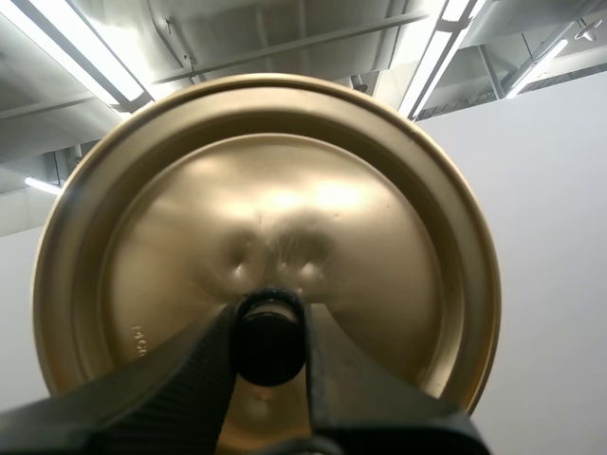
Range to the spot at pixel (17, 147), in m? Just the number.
3.058
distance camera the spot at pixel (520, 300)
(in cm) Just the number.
48.8
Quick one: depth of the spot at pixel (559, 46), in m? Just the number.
3.826
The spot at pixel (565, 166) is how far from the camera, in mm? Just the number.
524
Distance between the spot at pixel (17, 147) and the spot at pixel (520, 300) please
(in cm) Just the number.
382.7
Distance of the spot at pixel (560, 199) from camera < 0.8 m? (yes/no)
yes
